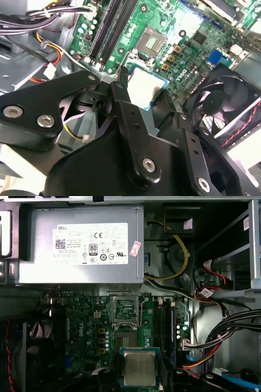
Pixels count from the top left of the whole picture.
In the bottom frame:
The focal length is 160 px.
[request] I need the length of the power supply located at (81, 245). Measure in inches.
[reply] 4.6 in
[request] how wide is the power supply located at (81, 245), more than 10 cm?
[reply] no
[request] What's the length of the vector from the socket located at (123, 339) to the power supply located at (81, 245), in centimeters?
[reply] 19.2 cm
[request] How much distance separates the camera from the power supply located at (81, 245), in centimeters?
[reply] 16.4 cm
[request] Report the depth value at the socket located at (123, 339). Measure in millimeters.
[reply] 299 mm
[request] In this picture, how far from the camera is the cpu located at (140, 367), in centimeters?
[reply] 14.8 cm
